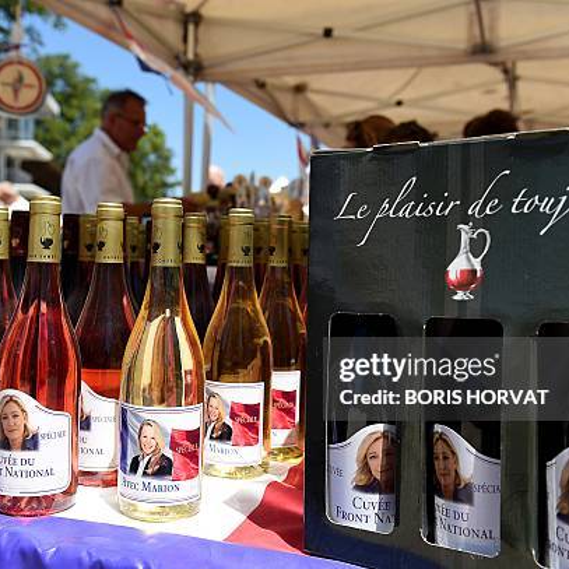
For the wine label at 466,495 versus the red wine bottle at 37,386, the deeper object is the red wine bottle.
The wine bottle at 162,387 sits 86.7 centimeters from the camera.
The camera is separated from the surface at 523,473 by 69.5 centimeters.
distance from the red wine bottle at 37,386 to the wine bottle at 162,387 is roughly 11.8 centimeters
